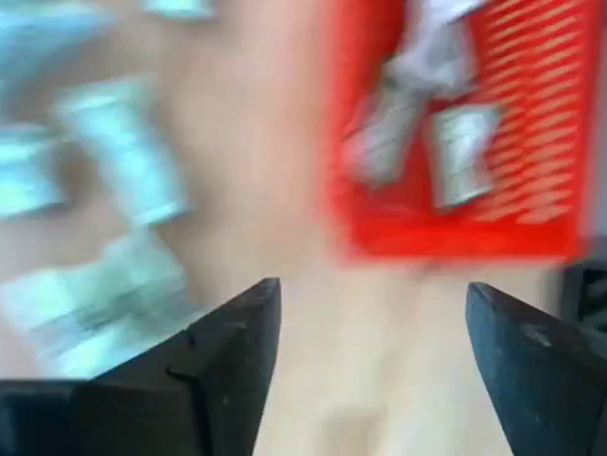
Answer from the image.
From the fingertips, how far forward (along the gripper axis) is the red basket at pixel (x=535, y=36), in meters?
0.115 meters more.
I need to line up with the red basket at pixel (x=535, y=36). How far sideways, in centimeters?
Just about 8.0 centimeters to the right.
